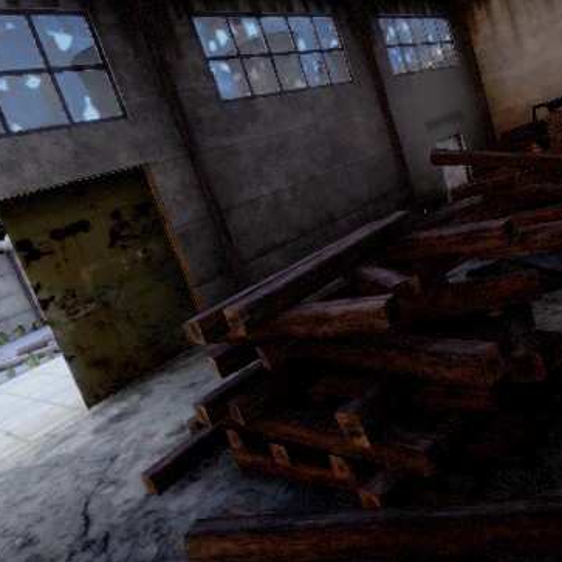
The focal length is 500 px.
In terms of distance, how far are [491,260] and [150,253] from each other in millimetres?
6748

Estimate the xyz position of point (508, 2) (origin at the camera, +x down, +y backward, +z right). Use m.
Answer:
(-11.36, -19.34, 9.29)

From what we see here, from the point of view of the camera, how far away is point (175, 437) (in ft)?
22.1

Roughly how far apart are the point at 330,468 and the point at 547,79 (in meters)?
20.8

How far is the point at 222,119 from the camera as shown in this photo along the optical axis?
1150 cm

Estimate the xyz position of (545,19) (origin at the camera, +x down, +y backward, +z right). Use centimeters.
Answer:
(-1035, -1868, 1048)

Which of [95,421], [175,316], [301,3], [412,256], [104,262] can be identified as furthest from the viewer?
[301,3]

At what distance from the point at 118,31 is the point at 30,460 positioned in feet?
26.1

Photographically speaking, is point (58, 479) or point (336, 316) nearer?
point (336, 316)

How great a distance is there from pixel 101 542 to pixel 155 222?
6.60 meters

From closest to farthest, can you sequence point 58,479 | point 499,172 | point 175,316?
1. point 58,479
2. point 175,316
3. point 499,172

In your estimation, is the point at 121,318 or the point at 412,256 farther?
the point at 121,318

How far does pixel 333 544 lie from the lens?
3.26m

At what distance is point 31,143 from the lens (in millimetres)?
8690

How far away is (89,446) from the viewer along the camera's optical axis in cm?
749

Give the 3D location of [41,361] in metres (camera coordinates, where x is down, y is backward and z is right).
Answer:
(2.43, -15.69, -7.26)

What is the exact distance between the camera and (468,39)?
68.0 ft

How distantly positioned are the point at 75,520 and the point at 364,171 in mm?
12207

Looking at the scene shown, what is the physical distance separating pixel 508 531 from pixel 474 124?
2082 centimetres

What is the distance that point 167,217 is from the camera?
10393mm

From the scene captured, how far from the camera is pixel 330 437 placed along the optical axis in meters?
4.13

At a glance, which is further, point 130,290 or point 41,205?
point 130,290

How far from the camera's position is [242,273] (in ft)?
36.7
